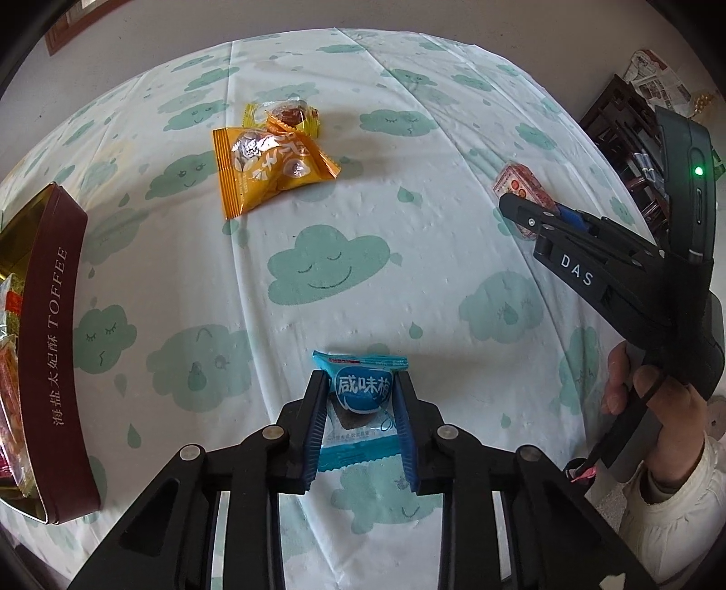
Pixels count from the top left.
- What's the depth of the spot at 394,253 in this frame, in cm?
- The spot at 394,253 sits about 15.7 cm away.
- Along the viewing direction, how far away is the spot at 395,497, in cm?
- Its depth is about 11.5 cm.
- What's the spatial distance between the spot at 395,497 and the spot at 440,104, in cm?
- ~32.9 cm
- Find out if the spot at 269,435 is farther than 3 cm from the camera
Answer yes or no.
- yes
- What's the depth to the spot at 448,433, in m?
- The spot at 448,433 sits about 0.075 m away.
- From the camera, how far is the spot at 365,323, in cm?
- 14.2 cm from the camera.
